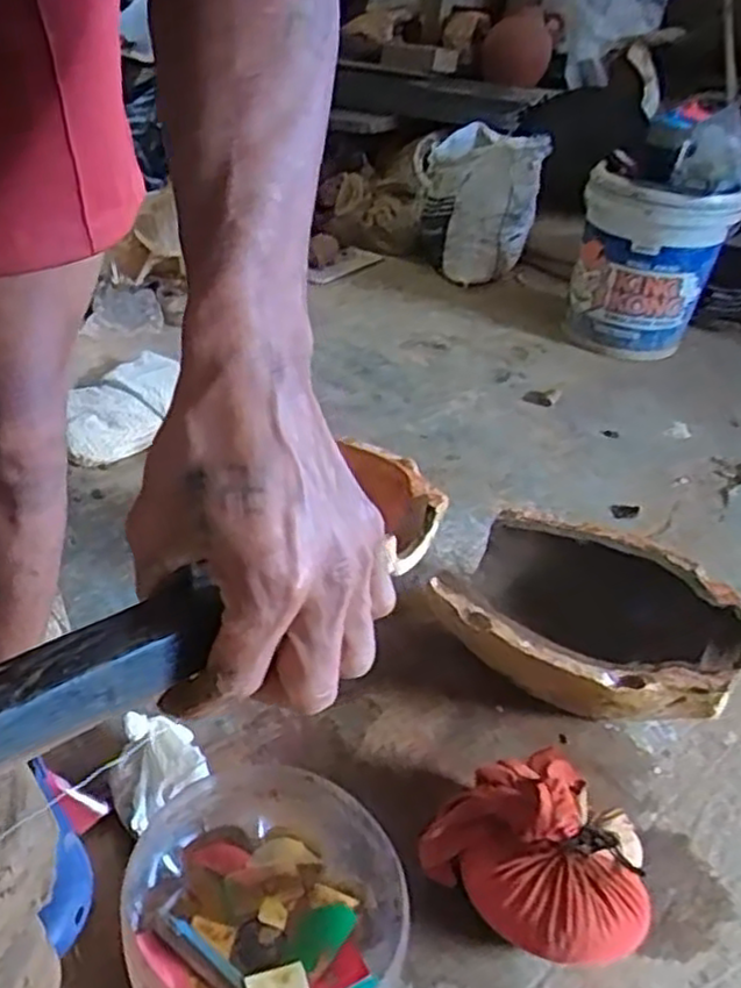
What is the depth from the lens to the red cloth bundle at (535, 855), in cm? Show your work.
Opposite edges: (462, 790), (636, 949)
Actual size across the view ~ 23.7 cm
Apparent size = sqrt((636 - 462)**2 + (949 - 790)**2) = 236 px
Focal length ~ 800 px
Distance from the camera = focal length * actual size / apparent size = 800 * 23.7 / 236 = 80.3 cm
